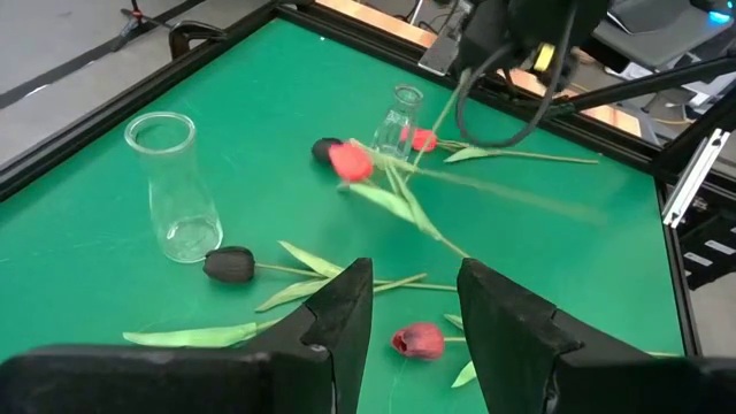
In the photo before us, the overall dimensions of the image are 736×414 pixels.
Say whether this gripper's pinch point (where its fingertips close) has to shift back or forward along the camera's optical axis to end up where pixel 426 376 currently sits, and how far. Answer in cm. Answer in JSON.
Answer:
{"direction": "forward", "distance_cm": 23.0}

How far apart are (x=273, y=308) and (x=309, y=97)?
33.1 cm

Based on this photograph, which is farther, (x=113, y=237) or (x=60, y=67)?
(x=60, y=67)

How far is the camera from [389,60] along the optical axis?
2.138ft

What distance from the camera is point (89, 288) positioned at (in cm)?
32.6

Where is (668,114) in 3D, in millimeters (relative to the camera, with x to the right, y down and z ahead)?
(1880, -610, 2331)

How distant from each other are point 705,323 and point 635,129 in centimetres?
131.5

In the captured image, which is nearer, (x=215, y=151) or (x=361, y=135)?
(x=215, y=151)

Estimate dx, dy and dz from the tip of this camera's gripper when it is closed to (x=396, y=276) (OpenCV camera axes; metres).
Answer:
(0.016, 0.051, 0.288)

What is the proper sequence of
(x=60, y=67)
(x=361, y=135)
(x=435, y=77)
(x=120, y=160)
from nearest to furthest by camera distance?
1. (x=120, y=160)
2. (x=361, y=135)
3. (x=435, y=77)
4. (x=60, y=67)

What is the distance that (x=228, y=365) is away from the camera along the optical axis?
1.36 inches

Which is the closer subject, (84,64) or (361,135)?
(361,135)

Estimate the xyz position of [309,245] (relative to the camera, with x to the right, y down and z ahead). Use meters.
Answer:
(-0.066, 0.037, 0.399)

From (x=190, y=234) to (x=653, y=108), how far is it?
2.82 m

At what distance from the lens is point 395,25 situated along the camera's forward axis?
72.7 cm

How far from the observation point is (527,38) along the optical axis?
0.32 m

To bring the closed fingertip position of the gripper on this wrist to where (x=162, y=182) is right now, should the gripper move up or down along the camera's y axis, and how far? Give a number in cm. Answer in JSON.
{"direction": "up", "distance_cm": 4.1}

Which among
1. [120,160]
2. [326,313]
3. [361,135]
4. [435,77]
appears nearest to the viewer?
[326,313]

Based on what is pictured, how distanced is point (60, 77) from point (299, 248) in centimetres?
187.3

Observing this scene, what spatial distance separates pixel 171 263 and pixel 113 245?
0.192 feet

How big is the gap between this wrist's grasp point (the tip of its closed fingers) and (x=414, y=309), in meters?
0.28

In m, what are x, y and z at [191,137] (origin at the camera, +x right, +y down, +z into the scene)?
(-0.131, -0.053, 0.270)

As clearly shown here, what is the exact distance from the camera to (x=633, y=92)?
1.783ft

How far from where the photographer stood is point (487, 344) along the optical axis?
3.24 inches

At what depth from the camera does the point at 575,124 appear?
0.64 m

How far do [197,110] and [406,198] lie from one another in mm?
297

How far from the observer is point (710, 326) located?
4.895 ft
